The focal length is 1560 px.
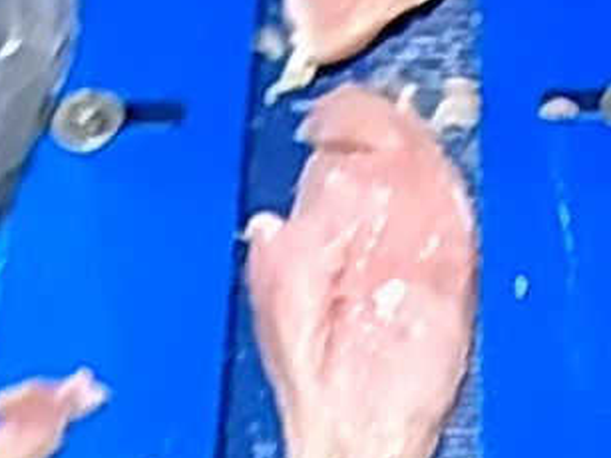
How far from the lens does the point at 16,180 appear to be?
0.69 m

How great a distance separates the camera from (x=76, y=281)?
2.106ft

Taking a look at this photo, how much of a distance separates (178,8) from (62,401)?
0.660 ft

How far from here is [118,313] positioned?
24.90 inches

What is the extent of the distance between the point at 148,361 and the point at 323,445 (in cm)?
7.8

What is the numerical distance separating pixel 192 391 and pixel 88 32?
0.591ft

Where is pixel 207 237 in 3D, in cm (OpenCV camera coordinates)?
(-4.0, 0.3, 65.9)

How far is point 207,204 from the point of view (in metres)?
0.67

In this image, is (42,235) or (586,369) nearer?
(586,369)

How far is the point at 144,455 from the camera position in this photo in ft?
1.96

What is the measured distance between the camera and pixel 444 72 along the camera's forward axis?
2.294 ft

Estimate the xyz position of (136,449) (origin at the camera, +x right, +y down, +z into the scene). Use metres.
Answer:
(-0.061, 0.081, 0.598)

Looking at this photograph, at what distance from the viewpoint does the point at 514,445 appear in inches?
22.70

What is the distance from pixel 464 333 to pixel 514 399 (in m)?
0.04

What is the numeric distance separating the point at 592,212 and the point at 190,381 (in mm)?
171

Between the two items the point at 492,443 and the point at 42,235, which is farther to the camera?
the point at 42,235

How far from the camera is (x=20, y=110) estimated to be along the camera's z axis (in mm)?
679

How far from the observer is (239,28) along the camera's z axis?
72.3 centimetres

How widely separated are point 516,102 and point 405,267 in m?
0.10

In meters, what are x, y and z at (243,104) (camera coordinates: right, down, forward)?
(-0.027, -0.055, 0.702)
